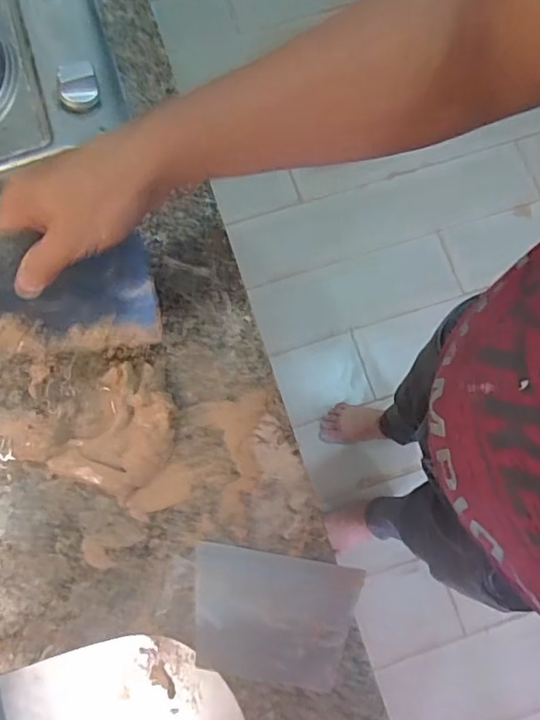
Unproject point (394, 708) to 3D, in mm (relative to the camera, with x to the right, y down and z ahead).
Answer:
(295, 826, 1231)

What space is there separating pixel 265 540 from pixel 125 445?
0.485ft

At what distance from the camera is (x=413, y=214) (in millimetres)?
1505

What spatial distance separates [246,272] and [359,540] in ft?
2.54

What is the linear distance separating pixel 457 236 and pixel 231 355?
129.1 cm

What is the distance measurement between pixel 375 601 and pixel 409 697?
9.05 inches

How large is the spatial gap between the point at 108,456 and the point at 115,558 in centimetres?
8.7

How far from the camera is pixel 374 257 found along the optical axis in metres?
1.55

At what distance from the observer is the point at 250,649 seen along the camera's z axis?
0.43 m

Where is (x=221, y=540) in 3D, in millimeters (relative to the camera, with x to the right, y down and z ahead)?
(-43, 158, 454)

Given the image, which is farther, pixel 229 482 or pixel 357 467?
pixel 357 467

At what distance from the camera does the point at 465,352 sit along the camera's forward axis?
15.01 inches

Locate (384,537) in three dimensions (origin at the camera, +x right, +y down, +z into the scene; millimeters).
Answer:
(271, 419, 1238)

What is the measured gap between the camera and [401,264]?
1578 millimetres

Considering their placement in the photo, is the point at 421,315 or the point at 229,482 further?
the point at 421,315

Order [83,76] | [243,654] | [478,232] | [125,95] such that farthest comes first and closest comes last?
1. [478,232]
2. [125,95]
3. [83,76]
4. [243,654]

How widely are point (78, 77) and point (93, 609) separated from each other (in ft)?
1.58

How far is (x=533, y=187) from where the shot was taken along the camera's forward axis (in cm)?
153.1

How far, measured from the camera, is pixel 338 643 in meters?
0.44

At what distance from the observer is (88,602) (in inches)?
17.17

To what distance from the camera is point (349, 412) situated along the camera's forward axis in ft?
4.61

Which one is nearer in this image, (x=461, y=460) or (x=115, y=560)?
(x=461, y=460)

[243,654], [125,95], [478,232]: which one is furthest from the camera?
[478,232]
